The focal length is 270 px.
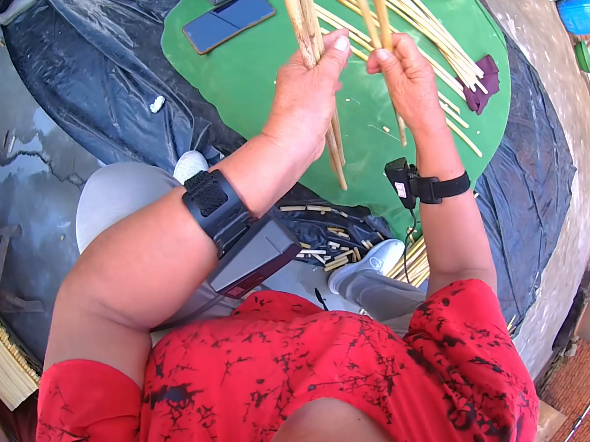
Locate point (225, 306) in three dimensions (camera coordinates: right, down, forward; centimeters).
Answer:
(-10.4, 12.4, 37.6)

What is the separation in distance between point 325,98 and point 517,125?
4.435 ft

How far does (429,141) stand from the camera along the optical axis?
265mm

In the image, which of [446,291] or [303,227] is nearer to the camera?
[446,291]

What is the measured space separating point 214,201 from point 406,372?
213 millimetres

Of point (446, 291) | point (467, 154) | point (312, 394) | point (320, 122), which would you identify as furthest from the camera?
point (467, 154)

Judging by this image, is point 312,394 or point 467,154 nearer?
point 312,394

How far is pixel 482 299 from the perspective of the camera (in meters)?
0.24

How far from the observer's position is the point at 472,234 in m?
0.28

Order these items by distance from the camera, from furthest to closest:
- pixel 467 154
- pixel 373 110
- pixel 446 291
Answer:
1. pixel 467 154
2. pixel 373 110
3. pixel 446 291

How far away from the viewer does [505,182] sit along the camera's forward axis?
0.97 meters

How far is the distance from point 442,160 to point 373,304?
0.44 meters

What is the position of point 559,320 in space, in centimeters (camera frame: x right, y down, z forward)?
(328.1, 137.1, 201.5)

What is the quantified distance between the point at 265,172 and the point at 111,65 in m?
0.65

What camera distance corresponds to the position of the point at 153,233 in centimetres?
17.4

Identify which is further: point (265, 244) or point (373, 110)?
point (373, 110)

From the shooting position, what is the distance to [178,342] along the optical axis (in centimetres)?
19.4

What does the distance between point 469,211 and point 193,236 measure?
0.973 feet

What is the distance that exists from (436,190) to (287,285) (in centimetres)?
56.6

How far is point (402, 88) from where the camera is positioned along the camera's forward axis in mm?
246

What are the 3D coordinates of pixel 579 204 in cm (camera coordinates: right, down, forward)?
(265.8, -11.5, 149.2)

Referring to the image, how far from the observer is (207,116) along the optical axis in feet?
1.92

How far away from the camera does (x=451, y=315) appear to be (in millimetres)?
238
